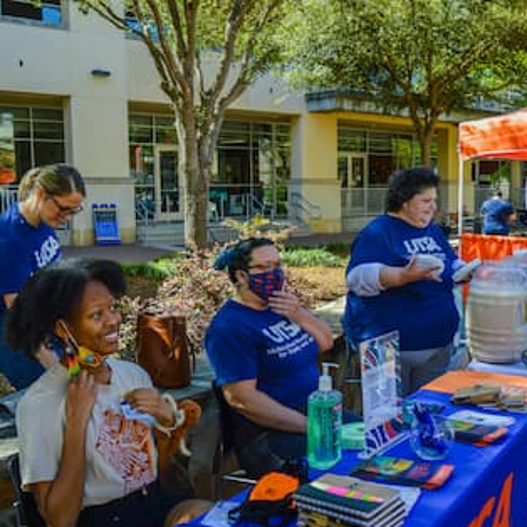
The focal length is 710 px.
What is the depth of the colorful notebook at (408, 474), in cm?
219.3
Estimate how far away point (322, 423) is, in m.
2.31
